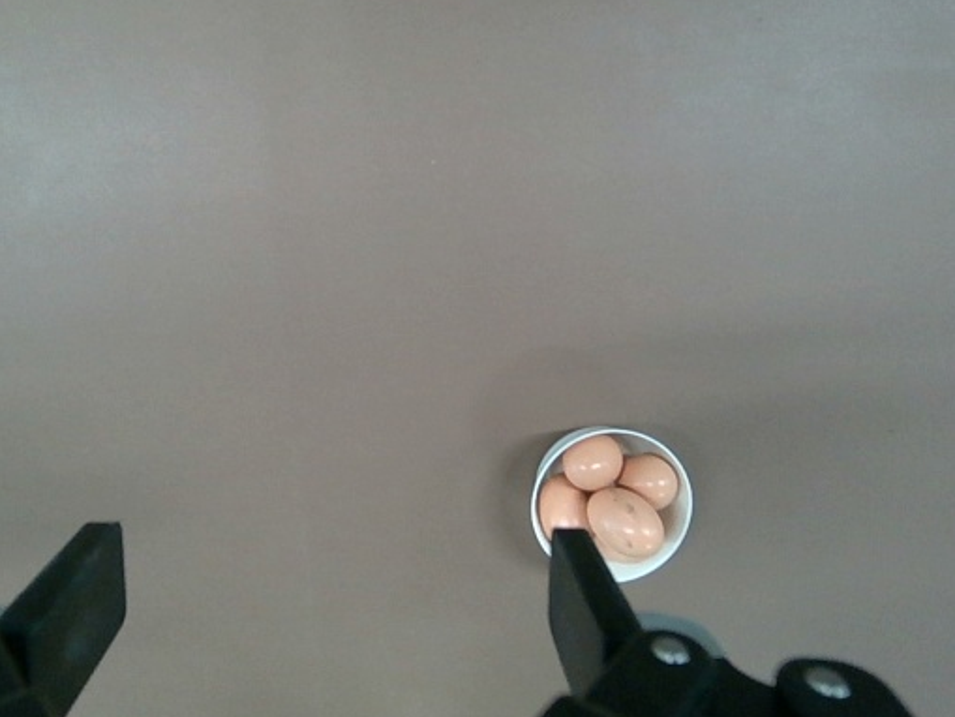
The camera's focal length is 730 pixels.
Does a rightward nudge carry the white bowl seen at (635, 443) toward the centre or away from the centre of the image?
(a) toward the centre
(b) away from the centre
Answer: (b)
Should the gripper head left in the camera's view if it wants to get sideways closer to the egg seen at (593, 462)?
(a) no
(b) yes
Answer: (a)
